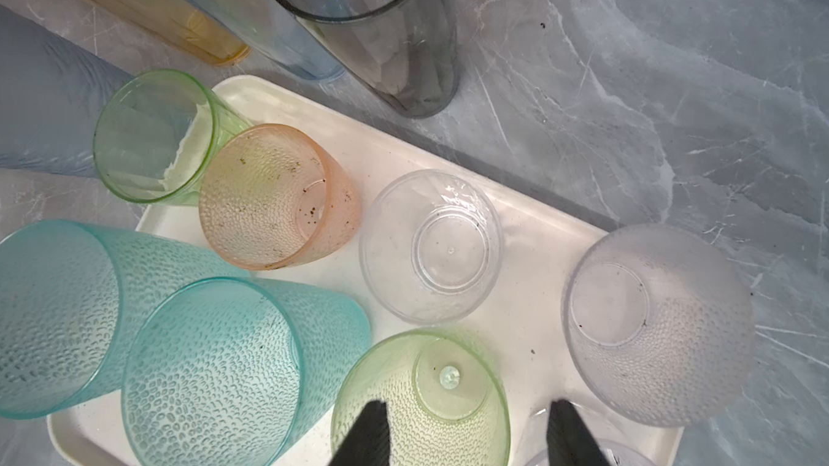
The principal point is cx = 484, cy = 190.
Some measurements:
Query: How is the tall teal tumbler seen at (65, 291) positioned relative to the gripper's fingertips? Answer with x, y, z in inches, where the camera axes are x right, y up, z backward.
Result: (-7.1, 0.2, -3.5)
